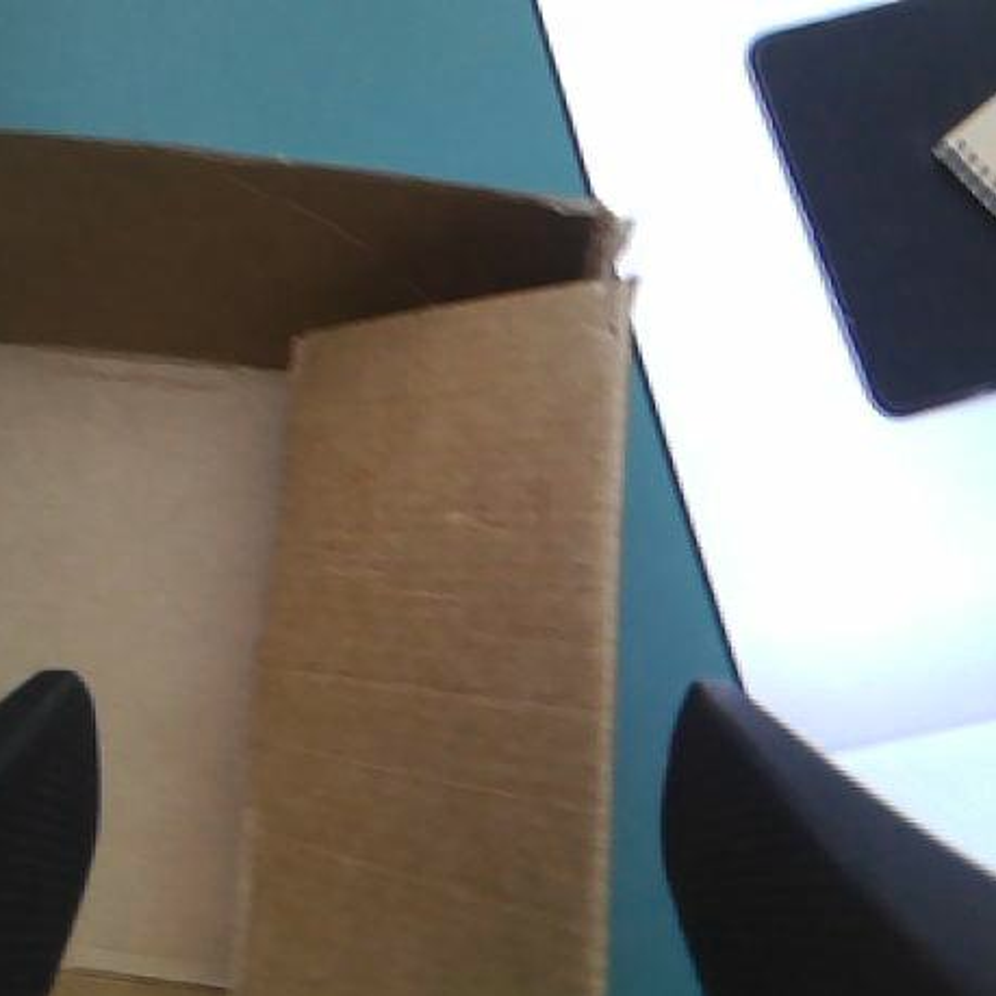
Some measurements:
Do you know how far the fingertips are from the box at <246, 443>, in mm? 205 mm
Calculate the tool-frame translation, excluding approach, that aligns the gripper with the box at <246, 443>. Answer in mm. 39 mm left / 32 mm down
